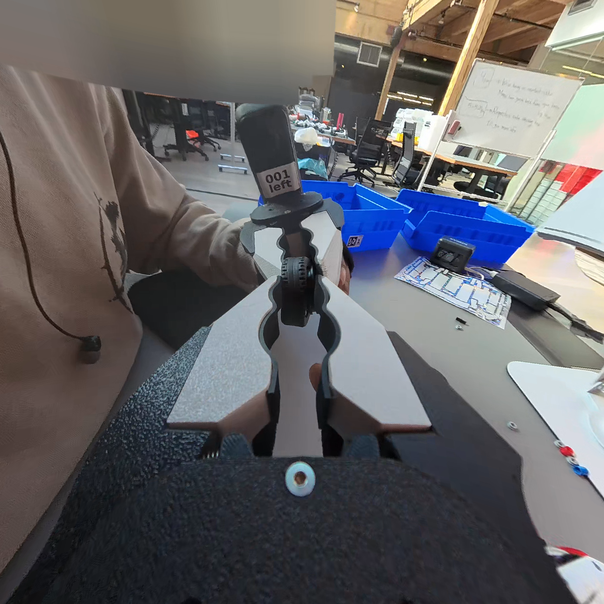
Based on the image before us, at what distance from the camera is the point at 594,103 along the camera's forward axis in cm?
347.7

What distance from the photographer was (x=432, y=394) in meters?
0.071

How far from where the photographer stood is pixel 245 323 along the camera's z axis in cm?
9.6

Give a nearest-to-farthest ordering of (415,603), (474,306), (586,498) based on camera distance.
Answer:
(415,603)
(586,498)
(474,306)

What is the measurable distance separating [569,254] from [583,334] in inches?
163.90

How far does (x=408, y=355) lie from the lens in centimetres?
8.3

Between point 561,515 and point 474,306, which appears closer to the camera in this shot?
point 561,515

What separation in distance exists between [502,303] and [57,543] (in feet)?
2.043

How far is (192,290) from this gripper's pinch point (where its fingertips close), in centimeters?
25.3

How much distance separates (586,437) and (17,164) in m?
0.551

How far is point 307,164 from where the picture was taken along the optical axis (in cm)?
251.0

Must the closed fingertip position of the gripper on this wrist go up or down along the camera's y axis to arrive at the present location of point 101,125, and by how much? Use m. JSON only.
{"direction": "up", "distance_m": 0.155}

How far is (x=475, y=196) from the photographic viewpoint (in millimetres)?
2773

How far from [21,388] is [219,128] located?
6.022 metres

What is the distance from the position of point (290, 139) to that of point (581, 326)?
0.608 meters

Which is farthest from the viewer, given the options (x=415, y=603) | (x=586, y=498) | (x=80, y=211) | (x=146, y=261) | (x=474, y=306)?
(x=474, y=306)

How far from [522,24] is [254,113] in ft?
25.907

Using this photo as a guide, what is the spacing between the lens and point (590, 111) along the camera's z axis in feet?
11.496

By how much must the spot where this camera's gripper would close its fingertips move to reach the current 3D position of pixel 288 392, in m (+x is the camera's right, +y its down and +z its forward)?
(-0.014, 0.111, 0.118)

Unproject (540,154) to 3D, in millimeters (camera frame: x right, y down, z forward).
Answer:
(2284, -1416, 2429)

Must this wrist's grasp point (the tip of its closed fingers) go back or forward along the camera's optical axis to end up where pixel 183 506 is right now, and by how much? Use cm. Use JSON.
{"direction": "back", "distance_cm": 10.7}

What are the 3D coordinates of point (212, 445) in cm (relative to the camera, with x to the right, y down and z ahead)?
(-2.2, 3.4, 6.1)

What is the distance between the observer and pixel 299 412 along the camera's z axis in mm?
254

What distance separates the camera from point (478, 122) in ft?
7.818

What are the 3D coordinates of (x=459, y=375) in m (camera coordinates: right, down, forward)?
(0.204, 0.095, 0.327)

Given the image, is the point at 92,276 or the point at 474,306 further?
the point at 474,306

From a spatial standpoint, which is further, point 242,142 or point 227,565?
point 242,142
